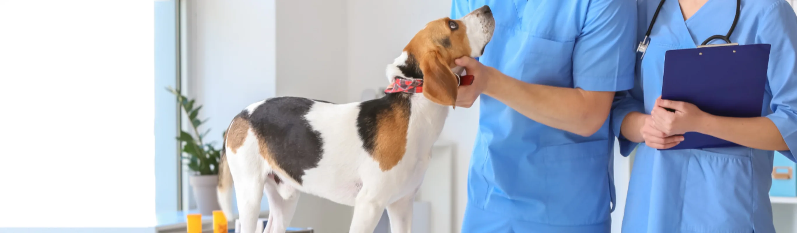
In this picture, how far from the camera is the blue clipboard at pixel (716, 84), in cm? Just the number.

170.7

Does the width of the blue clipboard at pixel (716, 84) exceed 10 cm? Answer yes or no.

Yes

